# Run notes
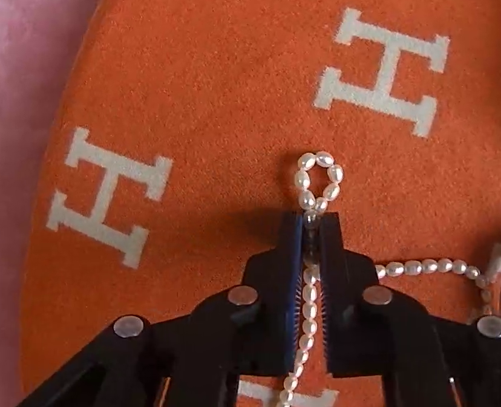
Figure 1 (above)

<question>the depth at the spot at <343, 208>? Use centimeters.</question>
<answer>About 13.1 centimeters</answer>
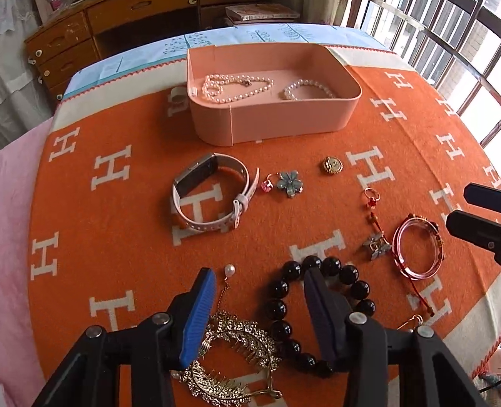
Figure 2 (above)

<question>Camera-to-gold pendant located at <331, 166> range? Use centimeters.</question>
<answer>About 21.2 centimeters</answer>
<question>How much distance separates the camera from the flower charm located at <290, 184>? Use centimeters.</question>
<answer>About 19.3 centimeters</answer>
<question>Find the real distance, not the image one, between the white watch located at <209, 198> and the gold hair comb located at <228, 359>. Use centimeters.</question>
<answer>About 13.0 centimeters</answer>
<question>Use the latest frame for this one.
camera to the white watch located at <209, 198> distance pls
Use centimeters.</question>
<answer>About 19.9 centimeters</answer>
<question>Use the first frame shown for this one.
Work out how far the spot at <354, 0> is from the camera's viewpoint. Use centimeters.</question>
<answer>About 12.9 centimeters</answer>
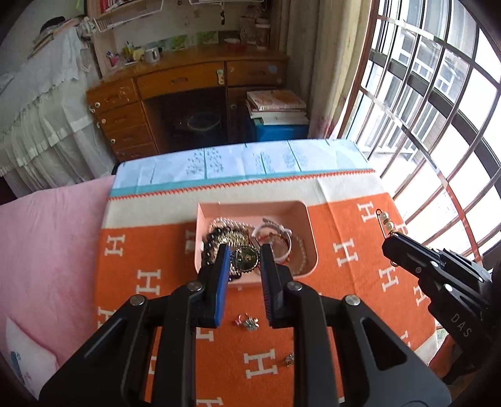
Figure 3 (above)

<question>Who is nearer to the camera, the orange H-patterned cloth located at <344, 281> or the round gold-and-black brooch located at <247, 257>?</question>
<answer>The round gold-and-black brooch</answer>
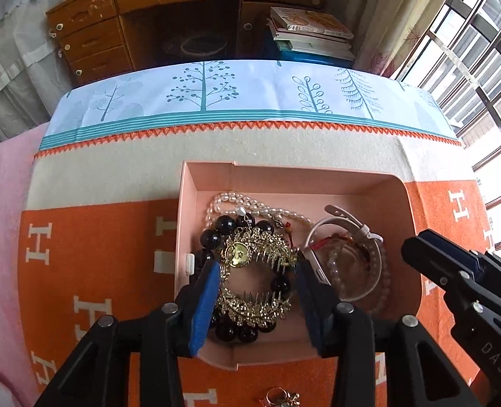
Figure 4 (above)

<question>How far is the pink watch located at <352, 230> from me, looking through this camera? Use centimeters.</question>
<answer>About 15.8 centimeters</answer>
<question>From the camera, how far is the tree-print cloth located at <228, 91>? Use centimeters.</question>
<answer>About 23.8 centimeters</answer>
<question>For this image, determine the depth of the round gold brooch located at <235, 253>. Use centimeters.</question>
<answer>About 15.9 centimeters</answer>
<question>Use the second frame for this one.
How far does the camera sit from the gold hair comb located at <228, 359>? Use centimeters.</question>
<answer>About 14.1 centimeters</answer>
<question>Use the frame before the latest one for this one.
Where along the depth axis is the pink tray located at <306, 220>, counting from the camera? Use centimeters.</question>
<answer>About 30.5 centimeters</answer>
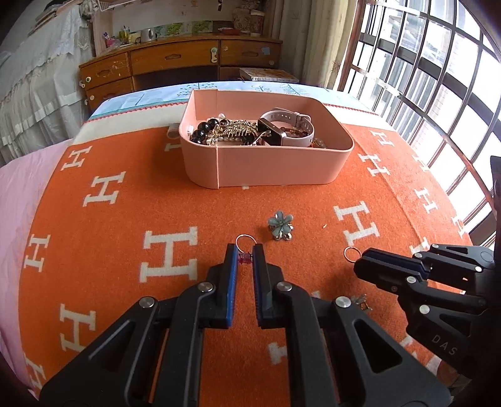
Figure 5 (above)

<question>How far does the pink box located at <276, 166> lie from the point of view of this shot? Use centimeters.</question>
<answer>About 16.8 centimeters</answer>
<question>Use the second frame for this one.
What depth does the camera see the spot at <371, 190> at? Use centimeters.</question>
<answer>About 20.5 centimeters</answer>
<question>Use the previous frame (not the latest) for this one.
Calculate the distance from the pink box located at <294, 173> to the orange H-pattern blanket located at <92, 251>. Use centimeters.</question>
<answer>About 18.7 centimeters</answer>
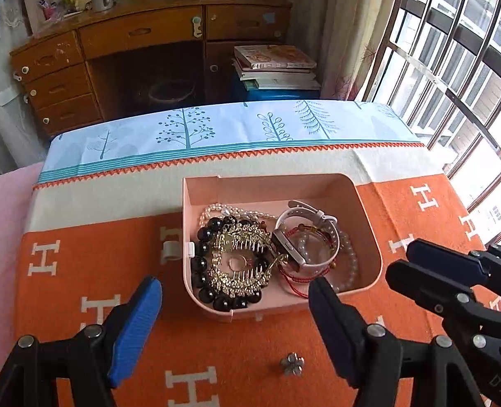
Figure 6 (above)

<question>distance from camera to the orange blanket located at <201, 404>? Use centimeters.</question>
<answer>About 16.6 centimeters</answer>
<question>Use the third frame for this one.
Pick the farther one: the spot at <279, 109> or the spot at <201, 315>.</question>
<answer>The spot at <279, 109></answer>
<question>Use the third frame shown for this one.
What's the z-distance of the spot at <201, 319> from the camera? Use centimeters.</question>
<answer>About 6.4 centimeters</answer>
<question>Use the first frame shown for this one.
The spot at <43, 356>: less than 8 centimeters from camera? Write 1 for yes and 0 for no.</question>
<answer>0</answer>
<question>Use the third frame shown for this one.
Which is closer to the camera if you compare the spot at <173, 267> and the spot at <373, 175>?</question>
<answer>The spot at <173, 267></answer>
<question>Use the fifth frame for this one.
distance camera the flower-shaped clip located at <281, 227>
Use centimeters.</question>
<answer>About 14.8 centimeters</answer>
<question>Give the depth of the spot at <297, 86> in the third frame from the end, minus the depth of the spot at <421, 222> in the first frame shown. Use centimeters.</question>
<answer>12.3 centimeters</answer>
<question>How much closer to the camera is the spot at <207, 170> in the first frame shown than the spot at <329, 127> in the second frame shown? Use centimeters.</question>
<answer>9.6 centimeters</answer>
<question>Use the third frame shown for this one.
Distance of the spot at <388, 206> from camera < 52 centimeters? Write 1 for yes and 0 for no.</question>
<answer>1</answer>
